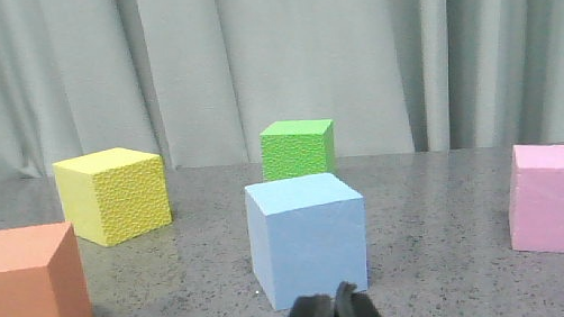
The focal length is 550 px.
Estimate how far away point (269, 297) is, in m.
0.331
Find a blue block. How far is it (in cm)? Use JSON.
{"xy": [306, 219], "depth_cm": 31.1}
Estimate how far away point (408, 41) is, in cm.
62.2
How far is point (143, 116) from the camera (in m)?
0.621
